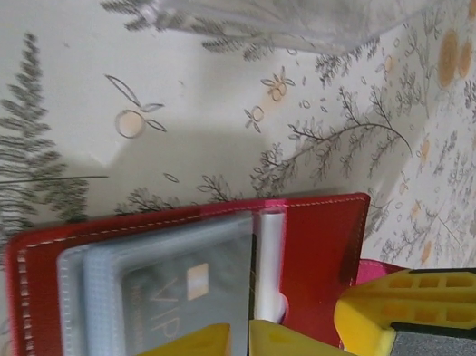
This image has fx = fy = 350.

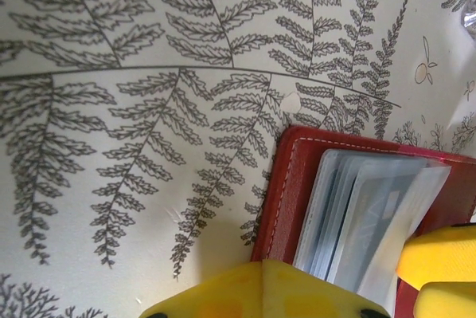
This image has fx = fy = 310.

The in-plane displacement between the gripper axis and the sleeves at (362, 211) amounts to 35 mm to the right and 8 mm up.
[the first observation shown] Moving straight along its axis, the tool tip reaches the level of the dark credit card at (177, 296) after 16 mm.
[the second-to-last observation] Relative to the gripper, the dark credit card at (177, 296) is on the left.
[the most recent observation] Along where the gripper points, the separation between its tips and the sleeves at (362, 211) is 22 mm.
